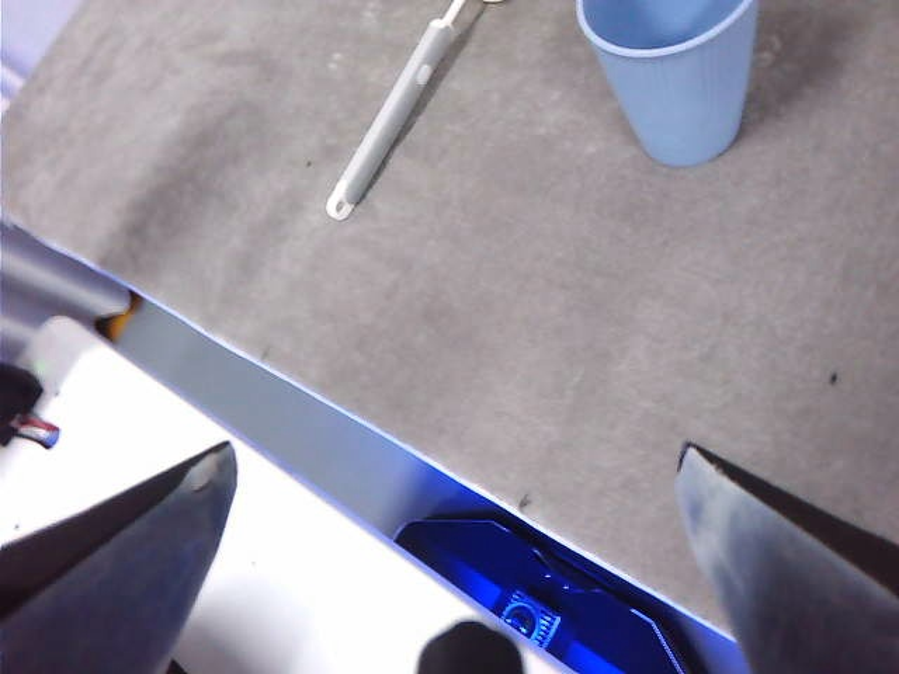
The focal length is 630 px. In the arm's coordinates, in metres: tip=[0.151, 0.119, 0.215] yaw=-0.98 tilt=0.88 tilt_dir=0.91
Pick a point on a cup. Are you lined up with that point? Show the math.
Cup: pixel (676, 56)
Going straight down, the gripper lands at: (610, 563)
Error right in the image ≈ 0.065 m
Error up in the image ≈ 0.194 m
Image right, in the arm's axes = (cos(yaw), sin(yaw)) = (cos(-0.98), sin(-0.98)) = (0.557, -0.830)
Image up, in the arm's axes = (-sin(yaw), cos(yaw)) = (0.830, 0.557)
Move = error right × image right + error up × image up = 0.065 × (0.557, -0.830) + 0.194 × (0.830, 0.557) = (0.197, 0.054) m
Target = tip + move = (0.151, 0.119) + (0.197, 0.054) = (0.348, 0.173) m
Distance to move = √(0.197² + 0.054²) = 0.204 m
Lined up (within 0.02 m)? 0.204 ≥ 0.02, so no
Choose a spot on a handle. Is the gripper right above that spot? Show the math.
Handle: pixel (382, 134)
Going straight down, the gripper lands at: (610, 563)
Error right in the image ≈ -0.131 m
Error up in the image ≈ 0.297 m
Image right, in the arm's axes = (cos(yaw), sin(yaw)) = (cos(-0.98), sin(-0.98)) = (0.557, -0.830)
Image up, in the arm's axes = (-sin(yaw), cos(yaw)) = (0.830, 0.557)
Move = error right × image right + error up × image up = -0.131 × (0.557, -0.830) + 0.297 × (0.830, 0.557) = (0.174, 0.274) m
Target = tip + move = (0.151, 0.119) + (0.174, 0.274) = (0.325, 0.393) m
Distance to move = √(0.174² + 0.274²) = 0.325 m
Lined up (within 0.02 m)? 0.325 ≥ 0.02, so no
